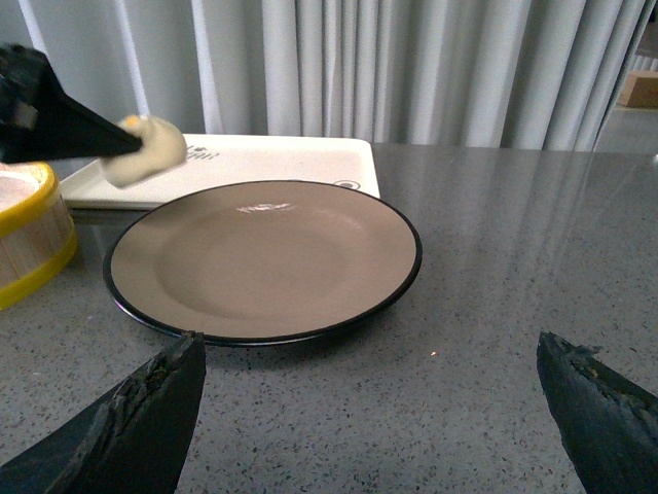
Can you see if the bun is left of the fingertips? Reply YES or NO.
YES
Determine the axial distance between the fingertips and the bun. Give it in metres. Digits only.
0.206
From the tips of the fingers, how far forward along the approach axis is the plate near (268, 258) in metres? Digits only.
0.225
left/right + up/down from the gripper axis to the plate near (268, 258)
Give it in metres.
0.060 to the left; 0.111 down
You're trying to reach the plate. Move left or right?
left
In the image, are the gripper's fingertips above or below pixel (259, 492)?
above
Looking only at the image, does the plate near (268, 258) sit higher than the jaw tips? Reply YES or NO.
YES
